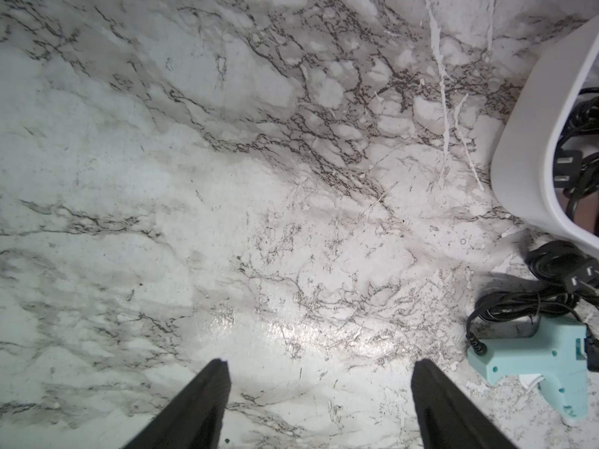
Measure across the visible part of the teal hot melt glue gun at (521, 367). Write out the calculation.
Physical size ≈ 10.4 cm
Edges: (473, 367), (587, 367)
Size in the image = 587 - 473 = 114 px
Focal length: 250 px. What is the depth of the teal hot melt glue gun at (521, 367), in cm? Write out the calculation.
Depth = focal length · physical size / size in the image = 250 · 10.4 / 114 = 22.8 cm
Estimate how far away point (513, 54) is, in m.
0.21
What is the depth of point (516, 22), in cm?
20.6
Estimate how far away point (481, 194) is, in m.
0.22
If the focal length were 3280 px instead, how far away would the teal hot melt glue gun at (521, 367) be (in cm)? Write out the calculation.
Depth = focal length · physical size / size in the image = 3280 · 10.4 / 114 = 299.2 cm
